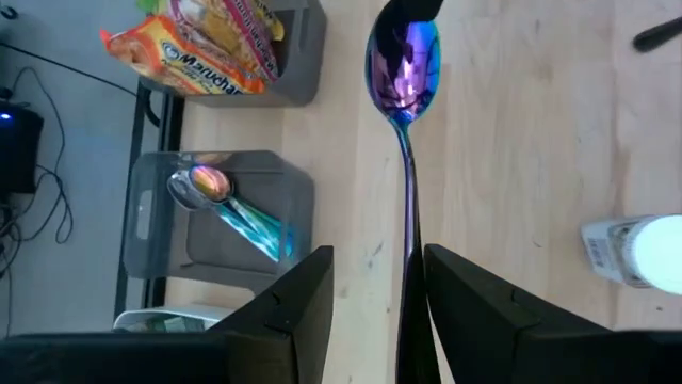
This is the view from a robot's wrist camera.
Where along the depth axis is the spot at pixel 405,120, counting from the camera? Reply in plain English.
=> Its depth is about 4.6 inches.
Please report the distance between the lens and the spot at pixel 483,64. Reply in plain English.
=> 13.4 inches.
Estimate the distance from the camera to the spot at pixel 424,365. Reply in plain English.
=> Approximately 3.6 inches.
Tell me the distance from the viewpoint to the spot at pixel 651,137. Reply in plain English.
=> Around 11.3 inches.
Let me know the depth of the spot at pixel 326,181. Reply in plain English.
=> I'd say 15.3 inches.
